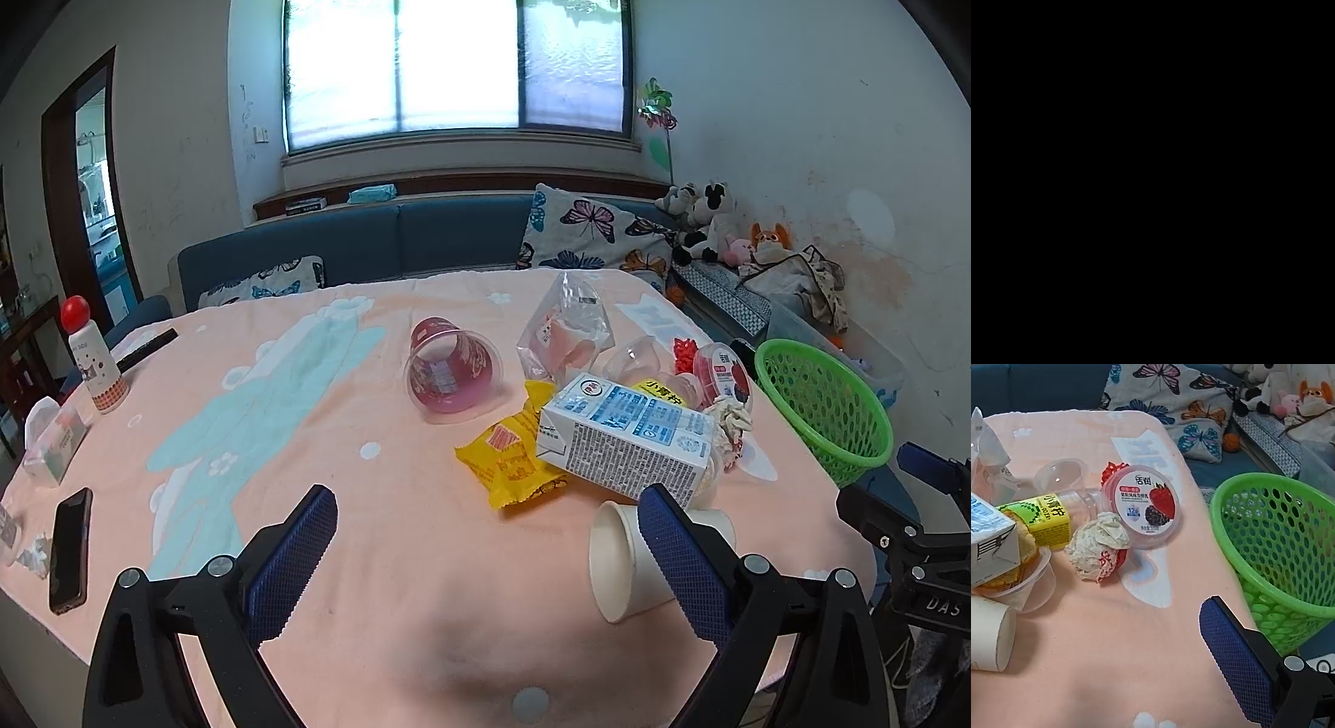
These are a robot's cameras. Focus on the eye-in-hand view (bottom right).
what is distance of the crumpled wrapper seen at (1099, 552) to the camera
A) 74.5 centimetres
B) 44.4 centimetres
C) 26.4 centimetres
C
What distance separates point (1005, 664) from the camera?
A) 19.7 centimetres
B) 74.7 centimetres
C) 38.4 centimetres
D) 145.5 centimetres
A
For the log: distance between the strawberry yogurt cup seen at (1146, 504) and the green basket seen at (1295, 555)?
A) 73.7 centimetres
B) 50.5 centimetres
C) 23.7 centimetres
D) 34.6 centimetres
D
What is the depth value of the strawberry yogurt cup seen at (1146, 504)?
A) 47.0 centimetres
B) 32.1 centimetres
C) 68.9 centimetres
B
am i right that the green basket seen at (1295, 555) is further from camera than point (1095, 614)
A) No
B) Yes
B
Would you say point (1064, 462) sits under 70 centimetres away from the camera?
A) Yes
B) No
A
